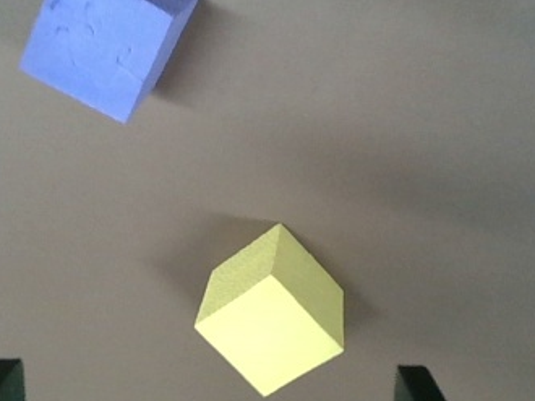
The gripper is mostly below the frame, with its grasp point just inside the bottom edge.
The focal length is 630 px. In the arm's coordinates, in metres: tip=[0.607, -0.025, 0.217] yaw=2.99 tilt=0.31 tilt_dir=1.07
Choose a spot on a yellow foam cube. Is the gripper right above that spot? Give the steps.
Yellow foam cube: at (271, 306)
Going straight down, the gripper lands at: (270, 127)
Error right in the image ≈ 0.004 m
Error up in the image ≈ -0.084 m
Image right, in the arm's axes = (cos(yaw), sin(yaw)) = (cos(2.99), sin(2.99)) = (-0.989, 0.151)
Image up, in the arm's axes = (-sin(yaw), cos(yaw)) = (-0.151, -0.989)
Move = error right * image right + error up * image up = 0.004 * (-0.989, 0.151) + (-0.084) * (-0.151, -0.989) = (0.009, 0.084) m
Target = tip + move = (0.607, -0.025) + (0.009, 0.084) = (0.616, 0.059) m
Length of the move = sqrt(0.009^2 + 0.084^2) = 0.084 m
Lined up (within 0.02 m)? 0.084 >= 0.02, so no
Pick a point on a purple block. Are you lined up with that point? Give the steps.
Purple block: at (112, 15)
Going straight down, the gripper lands at: (270, 127)
Error right in the image ≈ -0.068 m
Error up in the image ≈ 0.075 m
Image right, in the arm's axes = (cos(yaw), sin(yaw)) = (cos(2.99), sin(2.99)) = (-0.989, 0.151)
Image up, in the arm's axes = (-sin(yaw), cos(yaw)) = (-0.151, -0.989)
Move = error right * image right + error up * image up = -0.068 * (-0.989, 0.151) + 0.075 * (-0.151, -0.989) = (0.056, -0.084) m
Target = tip + move = (0.607, -0.025) + (0.056, -0.084) = (0.663, -0.109) m
Length of the move = sqrt(0.056^2 + (-0.084)^2) = 0.101 m
Lined up (within 0.02 m)? 0.101 >= 0.02, so no
